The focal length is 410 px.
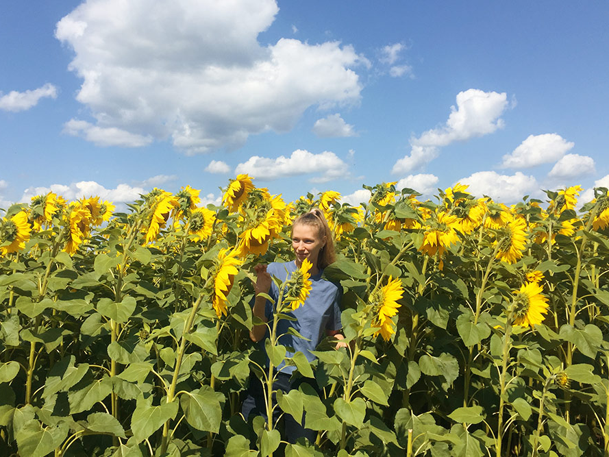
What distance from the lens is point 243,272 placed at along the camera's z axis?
6.65ft

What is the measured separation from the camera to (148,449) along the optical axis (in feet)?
7.84

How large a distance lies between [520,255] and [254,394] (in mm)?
2308

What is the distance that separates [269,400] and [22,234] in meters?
2.38

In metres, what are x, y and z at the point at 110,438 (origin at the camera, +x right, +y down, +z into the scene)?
(-1.27, 1.37, 2.64)

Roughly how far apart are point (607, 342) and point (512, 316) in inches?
48.9

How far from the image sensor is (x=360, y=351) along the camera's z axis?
2216mm

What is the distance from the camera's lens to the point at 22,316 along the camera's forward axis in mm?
2864

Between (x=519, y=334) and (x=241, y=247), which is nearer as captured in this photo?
(x=241, y=247)

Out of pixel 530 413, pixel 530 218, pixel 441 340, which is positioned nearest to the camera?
pixel 530 413

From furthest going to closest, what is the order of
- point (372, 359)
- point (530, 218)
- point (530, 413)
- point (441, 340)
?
point (530, 218)
point (441, 340)
point (530, 413)
point (372, 359)

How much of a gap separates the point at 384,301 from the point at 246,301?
80cm

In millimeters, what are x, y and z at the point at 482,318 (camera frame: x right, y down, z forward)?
(1247, 634, 2865)

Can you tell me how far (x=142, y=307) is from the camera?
2886 millimetres

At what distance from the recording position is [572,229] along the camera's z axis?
3.72 m

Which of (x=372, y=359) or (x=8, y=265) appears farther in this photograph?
(x=8, y=265)

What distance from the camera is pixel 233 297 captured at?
2166mm

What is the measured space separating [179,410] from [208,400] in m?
0.41

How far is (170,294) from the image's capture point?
9.66ft

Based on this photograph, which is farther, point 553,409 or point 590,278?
point 590,278

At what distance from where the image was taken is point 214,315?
2.05 meters

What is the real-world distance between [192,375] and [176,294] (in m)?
0.54

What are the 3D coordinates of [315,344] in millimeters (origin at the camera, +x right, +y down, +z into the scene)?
(76, 813, 2856)
